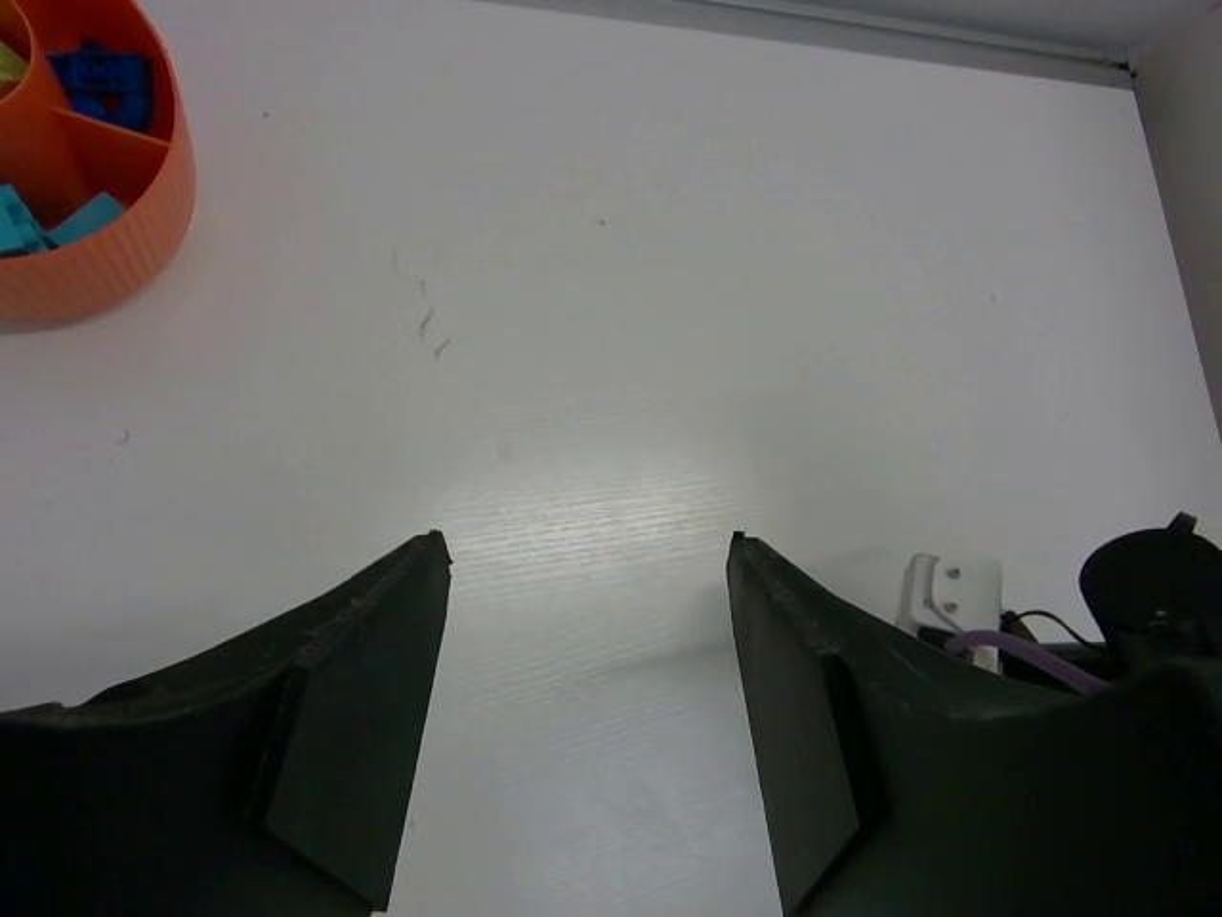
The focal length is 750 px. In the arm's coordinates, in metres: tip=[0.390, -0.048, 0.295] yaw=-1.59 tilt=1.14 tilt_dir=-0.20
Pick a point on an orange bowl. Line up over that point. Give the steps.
Orange bowl: pixel (62, 157)
Where the gripper would land: (408, 608)
Gap right in the picture ≈ -0.164 m
Gap up in the picture ≈ 0.181 m
Picture right, in the arm's axes = (cos(yaw), sin(yaw)) = (cos(-1.59), sin(-1.59)) = (-0.019, -1.000)
Picture up, in the arm's axes = (-sin(yaw), cos(yaw)) = (1.000, -0.019)
Move = gap right × picture right + gap up × picture up = -0.164 × (-0.019, -1.000) + 0.181 × (1.000, -0.019) = (0.184, 0.161) m
Target = tip + move = (0.390, -0.048) + (0.184, 0.161) = (0.574, 0.113) m
Distance to move = √(0.184² + 0.161²) = 0.244 m
Already lined up (within 0.02 m)? 0.244 ≥ 0.02, so no
